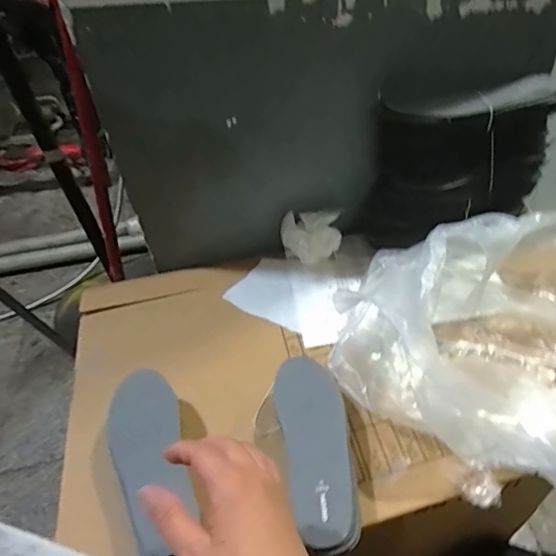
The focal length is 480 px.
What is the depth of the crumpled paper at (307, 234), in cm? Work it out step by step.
Edge pixels: (280, 237), (341, 237)
True size ≈ 9.4 cm
Size in pixels = 341 - 280 = 61 px
Distance from the camera = focal length * true size / size in pixels = 480 * 9.4 / 61 = 74.0 cm
